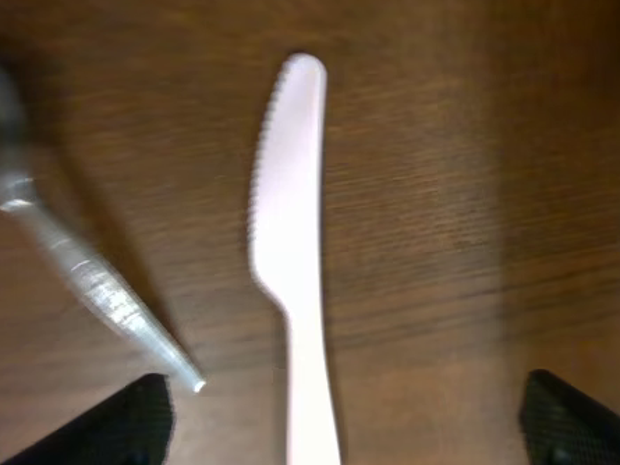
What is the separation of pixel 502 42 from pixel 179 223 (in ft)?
0.377

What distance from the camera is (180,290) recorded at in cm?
16.2

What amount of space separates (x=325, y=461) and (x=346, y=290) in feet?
0.259

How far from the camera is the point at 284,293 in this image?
0.158 m

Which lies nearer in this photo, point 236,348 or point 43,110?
point 43,110

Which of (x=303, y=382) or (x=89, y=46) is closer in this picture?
(x=89, y=46)

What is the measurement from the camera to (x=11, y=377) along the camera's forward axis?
7.00 inches

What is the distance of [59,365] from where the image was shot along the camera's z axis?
0.175 metres

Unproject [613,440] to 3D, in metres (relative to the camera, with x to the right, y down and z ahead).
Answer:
(0.043, 0.030, 0.060)

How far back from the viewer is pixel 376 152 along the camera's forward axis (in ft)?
0.464

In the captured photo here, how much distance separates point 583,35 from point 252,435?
0.602 ft

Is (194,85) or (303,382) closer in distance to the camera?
(194,85)

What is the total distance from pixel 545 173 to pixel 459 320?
0.060 meters

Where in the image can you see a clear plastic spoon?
(57,249)

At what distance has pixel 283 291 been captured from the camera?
0.158 m

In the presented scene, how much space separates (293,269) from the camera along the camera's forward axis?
155mm

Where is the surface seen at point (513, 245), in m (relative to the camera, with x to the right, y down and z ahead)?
(0.070, 0.005, 0.151)

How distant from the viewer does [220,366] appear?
6.80 inches
